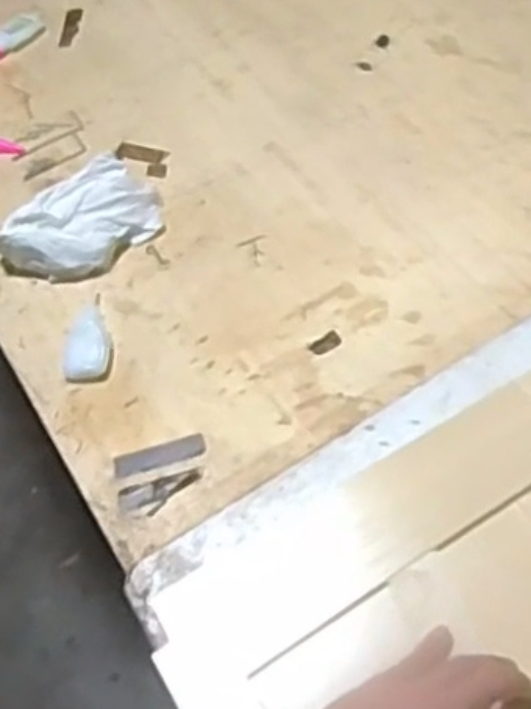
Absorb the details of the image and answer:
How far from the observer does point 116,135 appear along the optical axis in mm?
1059

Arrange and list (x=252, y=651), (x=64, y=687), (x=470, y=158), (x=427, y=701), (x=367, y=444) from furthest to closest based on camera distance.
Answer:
(x=64, y=687)
(x=470, y=158)
(x=367, y=444)
(x=252, y=651)
(x=427, y=701)

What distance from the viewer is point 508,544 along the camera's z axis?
687 mm

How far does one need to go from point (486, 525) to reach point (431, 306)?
0.237 meters

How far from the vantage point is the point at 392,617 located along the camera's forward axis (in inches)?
26.79

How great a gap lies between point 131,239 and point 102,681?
3.070 ft

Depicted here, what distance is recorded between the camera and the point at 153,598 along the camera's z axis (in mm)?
725

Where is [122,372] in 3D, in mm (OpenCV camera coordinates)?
(-130, 16, 856)

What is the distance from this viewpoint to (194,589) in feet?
2.365

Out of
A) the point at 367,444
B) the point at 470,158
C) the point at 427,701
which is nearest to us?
the point at 427,701

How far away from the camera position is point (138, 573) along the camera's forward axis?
73.9 centimetres

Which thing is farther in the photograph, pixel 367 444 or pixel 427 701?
pixel 367 444

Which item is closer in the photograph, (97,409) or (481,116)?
(97,409)

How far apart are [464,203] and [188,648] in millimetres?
508

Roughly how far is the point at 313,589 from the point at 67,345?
0.337 meters

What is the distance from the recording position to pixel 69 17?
118.0 cm

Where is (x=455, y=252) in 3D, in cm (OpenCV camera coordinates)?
(18.5, -10.0, 89.0)

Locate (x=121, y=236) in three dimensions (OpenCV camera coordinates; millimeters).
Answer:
(-145, -119, 935)

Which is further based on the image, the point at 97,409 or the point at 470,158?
the point at 470,158

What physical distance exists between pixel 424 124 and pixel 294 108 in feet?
0.483

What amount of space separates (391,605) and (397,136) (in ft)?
1.719

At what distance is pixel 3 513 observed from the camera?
1.784m

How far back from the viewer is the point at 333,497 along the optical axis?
75.0 centimetres
